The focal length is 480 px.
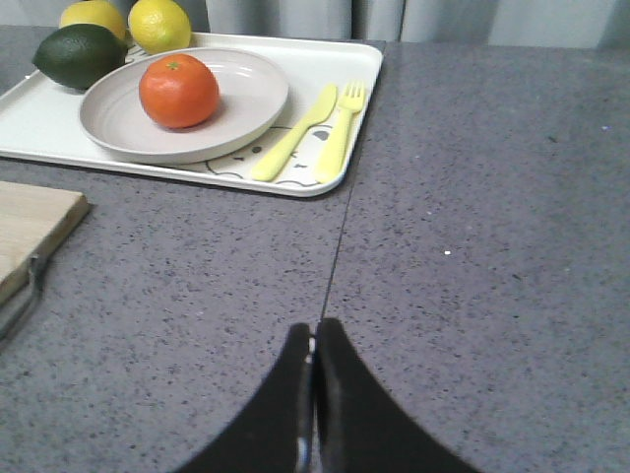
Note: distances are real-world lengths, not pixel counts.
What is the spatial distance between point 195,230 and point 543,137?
0.322m

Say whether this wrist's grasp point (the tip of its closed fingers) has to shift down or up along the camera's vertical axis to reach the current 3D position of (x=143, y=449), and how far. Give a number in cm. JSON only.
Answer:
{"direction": "down", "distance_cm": 8.6}

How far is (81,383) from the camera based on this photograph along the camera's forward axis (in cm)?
28.5

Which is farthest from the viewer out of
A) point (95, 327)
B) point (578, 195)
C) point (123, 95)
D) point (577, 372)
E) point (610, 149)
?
point (123, 95)

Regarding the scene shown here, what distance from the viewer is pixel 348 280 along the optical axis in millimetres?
334

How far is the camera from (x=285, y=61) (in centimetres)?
56.7

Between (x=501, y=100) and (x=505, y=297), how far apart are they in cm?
25.7

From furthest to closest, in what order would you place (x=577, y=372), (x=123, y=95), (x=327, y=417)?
(x=123, y=95) → (x=577, y=372) → (x=327, y=417)

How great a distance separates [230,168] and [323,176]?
0.084m

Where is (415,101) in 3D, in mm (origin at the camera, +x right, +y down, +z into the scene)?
(107, -127, 500)

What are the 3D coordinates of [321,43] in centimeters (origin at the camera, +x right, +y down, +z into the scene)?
(1.1, -21.2, 57.1)

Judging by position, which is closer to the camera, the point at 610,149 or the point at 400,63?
the point at 610,149

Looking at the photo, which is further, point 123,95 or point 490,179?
point 123,95

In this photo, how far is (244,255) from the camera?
0.353m

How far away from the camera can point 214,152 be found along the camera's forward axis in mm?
419

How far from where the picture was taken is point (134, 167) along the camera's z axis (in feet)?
1.361

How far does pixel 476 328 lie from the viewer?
304 mm

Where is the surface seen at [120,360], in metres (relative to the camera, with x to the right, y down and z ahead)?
(-0.116, 0.081, 0.295)

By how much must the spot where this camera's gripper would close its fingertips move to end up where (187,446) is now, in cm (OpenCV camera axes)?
(-6.8, 8.4, 14.0)

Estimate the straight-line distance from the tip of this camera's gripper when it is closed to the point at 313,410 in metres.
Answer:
0.031

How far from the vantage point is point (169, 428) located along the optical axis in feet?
0.868

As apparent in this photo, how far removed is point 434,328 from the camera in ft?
1.000

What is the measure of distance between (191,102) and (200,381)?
0.840 ft

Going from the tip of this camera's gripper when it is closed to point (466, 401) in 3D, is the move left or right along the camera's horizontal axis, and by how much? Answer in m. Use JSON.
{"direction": "right", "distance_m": 0.082}

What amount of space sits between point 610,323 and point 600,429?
0.240ft

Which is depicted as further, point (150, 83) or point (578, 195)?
point (150, 83)

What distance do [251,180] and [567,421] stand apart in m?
0.276
